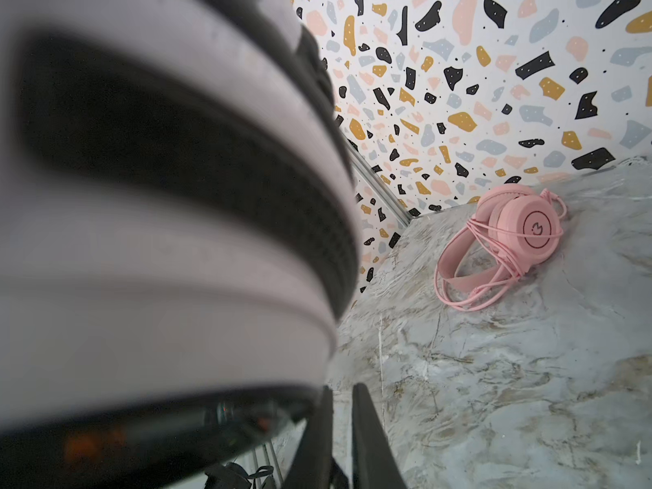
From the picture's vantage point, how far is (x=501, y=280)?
0.397 m

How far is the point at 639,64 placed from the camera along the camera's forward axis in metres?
0.353

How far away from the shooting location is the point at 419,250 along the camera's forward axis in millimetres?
725

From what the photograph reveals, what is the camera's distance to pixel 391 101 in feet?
2.200

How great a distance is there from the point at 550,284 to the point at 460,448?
0.793 feet

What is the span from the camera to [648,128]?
1.276ft

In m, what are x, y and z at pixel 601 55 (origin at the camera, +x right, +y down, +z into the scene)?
(0.401, -0.257, 0.372)

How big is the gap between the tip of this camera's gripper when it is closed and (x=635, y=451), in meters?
0.305

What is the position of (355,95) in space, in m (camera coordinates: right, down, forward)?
(0.082, -0.378, 0.737)

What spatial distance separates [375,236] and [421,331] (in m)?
0.458

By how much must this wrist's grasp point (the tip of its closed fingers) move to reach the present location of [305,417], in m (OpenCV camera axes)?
(-0.011, 0.005, -0.001)

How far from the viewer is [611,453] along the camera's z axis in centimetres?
22.6

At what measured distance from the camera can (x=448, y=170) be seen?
2.307 feet

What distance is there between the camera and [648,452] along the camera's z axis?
8.29 inches

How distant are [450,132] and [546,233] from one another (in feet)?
1.076

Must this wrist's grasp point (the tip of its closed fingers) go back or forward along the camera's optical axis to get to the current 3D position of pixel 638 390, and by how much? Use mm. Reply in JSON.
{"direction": "forward", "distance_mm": 143}

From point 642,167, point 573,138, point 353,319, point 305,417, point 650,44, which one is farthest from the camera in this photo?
point 353,319

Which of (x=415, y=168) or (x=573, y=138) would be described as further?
(x=415, y=168)

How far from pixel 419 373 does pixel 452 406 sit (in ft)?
0.277

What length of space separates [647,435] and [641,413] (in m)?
0.017

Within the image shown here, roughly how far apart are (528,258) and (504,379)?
0.165 metres

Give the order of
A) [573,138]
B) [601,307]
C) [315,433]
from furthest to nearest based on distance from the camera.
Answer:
[573,138], [601,307], [315,433]

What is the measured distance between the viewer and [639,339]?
10.23 inches

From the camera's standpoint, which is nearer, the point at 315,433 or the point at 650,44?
the point at 315,433

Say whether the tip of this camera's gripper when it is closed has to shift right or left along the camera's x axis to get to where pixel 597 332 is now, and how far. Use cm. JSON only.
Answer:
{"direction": "right", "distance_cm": 30.2}

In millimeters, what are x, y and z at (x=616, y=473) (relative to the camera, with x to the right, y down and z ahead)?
(244, 180, 217)

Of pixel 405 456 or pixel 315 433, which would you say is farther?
pixel 405 456
